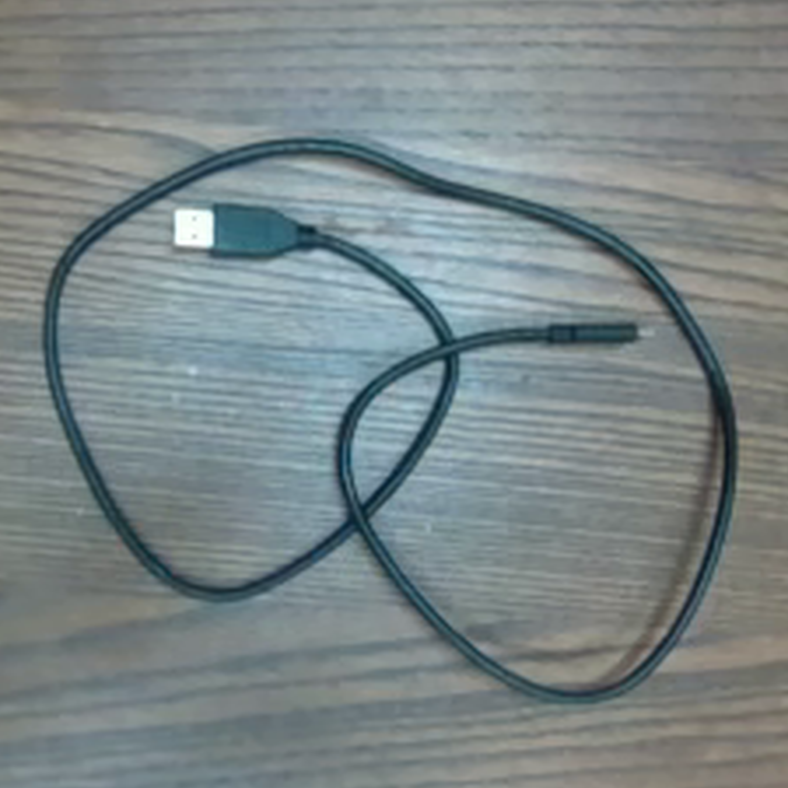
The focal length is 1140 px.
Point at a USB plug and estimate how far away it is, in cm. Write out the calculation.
Location: (232, 232)
Endpoints: (176, 231), (309, 231)
Size in pixels = 309 - 176 = 133 px
True size ≈ 4.5 cm
Distance from the camera = focal length · true size / size in pixels = 1140 · 4.5 / 133 = 38.6 cm
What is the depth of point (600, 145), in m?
0.39
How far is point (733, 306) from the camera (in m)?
0.40
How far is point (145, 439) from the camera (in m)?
0.39
